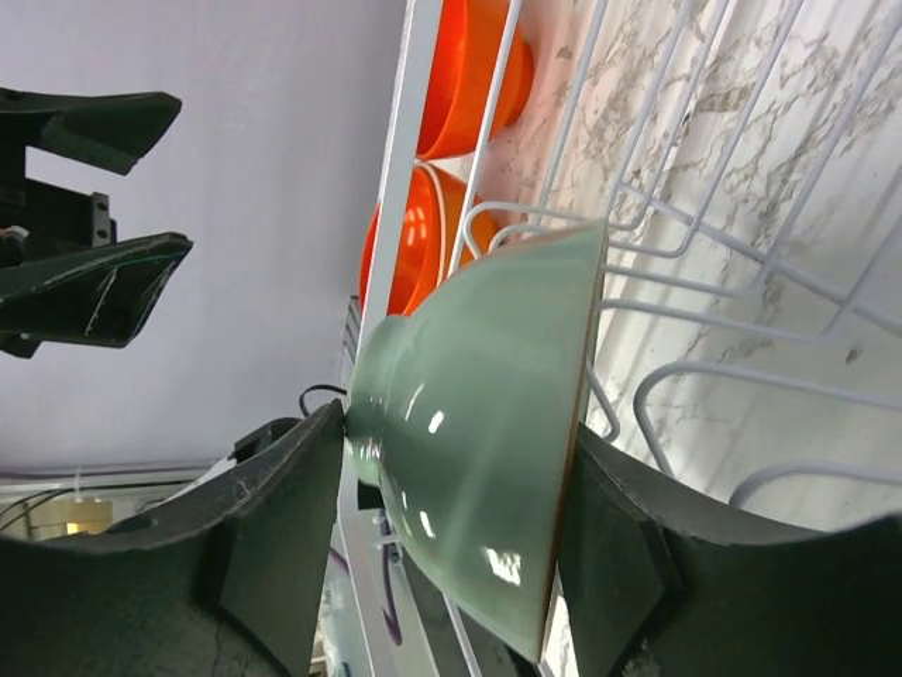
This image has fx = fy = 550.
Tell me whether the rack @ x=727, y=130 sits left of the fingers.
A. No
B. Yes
A
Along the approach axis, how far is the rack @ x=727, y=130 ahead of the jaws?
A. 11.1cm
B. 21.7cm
A
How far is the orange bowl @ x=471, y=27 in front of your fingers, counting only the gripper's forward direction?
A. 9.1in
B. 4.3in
A
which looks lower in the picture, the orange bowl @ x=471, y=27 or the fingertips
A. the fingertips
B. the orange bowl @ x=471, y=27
A
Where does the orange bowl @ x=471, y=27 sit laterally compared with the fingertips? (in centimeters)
Right 1.6cm.
